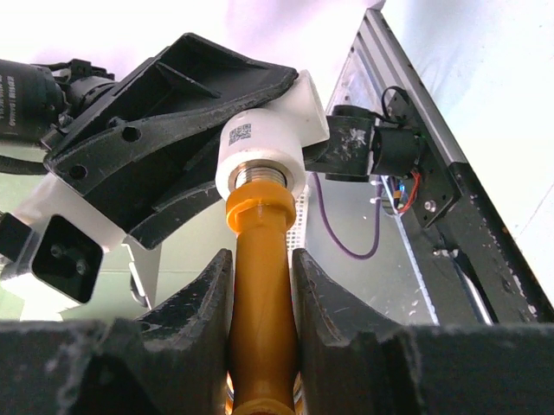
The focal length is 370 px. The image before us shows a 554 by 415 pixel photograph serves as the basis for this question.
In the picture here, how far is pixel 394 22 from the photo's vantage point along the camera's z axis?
1.851 feet

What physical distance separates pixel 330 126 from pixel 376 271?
25.8 centimetres

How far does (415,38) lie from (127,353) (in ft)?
1.86

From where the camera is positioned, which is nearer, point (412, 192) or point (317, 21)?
point (412, 192)

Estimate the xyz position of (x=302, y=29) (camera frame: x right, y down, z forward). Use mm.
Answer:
(45, -319, 667)

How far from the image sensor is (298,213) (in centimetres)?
87.7

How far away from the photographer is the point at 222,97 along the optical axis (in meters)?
0.17

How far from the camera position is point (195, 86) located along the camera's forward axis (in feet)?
0.59

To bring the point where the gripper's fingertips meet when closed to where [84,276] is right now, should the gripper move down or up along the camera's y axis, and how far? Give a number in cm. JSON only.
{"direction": "down", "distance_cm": 2.1}

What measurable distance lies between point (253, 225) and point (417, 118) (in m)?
0.41

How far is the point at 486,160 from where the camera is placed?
382mm

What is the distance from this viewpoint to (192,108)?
17.9cm

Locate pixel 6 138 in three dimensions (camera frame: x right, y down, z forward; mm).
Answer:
(-169, -43, 224)

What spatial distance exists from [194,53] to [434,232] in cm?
35.6

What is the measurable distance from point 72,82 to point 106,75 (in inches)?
1.23

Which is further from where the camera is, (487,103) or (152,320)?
(487,103)

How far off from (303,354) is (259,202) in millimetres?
60

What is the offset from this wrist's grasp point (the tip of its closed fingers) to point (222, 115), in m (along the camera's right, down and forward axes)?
(-0.019, -0.059, 0.017)

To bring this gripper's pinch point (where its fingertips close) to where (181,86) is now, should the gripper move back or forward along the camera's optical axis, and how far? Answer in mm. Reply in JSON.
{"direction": "forward", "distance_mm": 42}

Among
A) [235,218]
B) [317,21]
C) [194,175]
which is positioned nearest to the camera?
[235,218]

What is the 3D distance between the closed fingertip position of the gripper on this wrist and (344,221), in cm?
56.4

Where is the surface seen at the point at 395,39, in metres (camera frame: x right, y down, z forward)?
(0.181, -0.259, 0.576)

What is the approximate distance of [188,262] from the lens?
1.67 meters

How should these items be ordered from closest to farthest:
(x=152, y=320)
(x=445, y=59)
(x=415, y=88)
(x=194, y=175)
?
(x=152, y=320), (x=194, y=175), (x=445, y=59), (x=415, y=88)

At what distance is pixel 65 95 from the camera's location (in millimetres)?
264

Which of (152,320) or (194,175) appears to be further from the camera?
(194,175)

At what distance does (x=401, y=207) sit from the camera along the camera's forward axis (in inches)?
19.89
